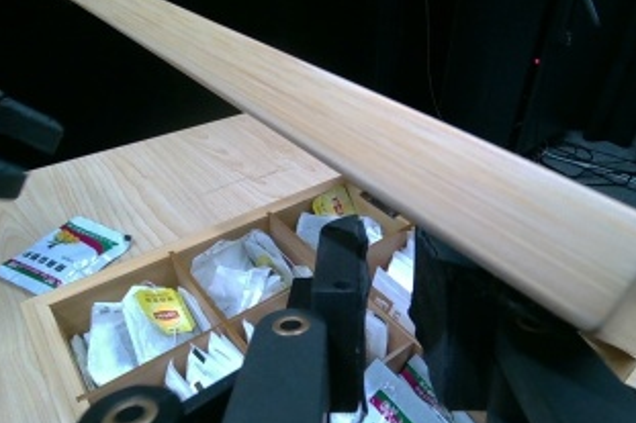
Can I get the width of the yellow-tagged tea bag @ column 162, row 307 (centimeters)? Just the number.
2.1
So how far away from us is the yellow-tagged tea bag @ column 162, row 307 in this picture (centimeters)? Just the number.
24.8
